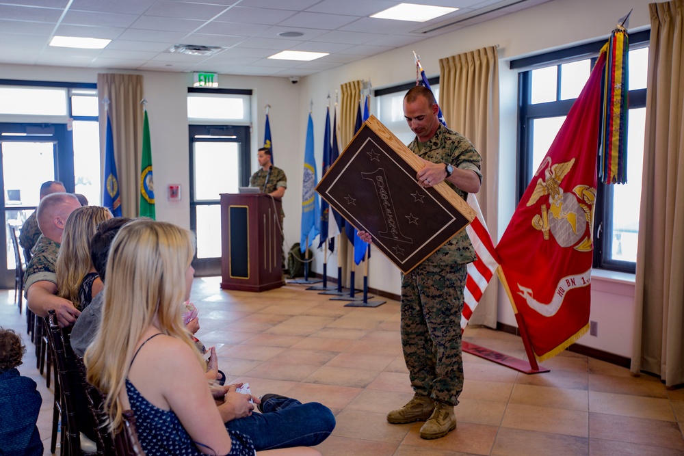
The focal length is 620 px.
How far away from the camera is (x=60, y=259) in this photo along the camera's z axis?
2.59 m

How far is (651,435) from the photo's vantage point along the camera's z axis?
3221mm

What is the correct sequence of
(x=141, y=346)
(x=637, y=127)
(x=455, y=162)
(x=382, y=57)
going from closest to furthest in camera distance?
(x=141, y=346) < (x=455, y=162) < (x=637, y=127) < (x=382, y=57)

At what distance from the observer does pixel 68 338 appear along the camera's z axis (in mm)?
2369

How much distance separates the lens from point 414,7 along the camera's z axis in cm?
513

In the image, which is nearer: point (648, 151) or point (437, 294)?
point (437, 294)

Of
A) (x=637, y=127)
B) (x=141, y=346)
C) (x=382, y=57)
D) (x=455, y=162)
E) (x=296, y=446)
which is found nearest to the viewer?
(x=141, y=346)

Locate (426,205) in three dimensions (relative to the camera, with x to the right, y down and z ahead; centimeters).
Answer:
(39, -10, 288)

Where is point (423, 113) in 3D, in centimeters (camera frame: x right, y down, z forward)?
(40, -55, 302)

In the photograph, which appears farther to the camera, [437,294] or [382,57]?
[382,57]

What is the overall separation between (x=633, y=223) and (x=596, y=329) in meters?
0.84

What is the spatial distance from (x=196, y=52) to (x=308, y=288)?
313 centimetres

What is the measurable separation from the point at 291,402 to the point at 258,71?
22.9 ft

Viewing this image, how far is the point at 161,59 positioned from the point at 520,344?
5288 mm

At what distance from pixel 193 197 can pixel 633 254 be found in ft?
20.1

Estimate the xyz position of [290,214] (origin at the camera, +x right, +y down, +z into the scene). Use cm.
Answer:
(-76, -20, 919)

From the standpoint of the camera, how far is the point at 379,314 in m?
6.30

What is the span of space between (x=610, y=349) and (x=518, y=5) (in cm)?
279

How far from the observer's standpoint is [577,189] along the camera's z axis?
4090 millimetres

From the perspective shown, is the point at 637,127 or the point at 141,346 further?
the point at 637,127

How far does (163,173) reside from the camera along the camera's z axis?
8.56m

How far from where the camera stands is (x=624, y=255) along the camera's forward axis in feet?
15.6

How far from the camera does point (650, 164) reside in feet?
13.5
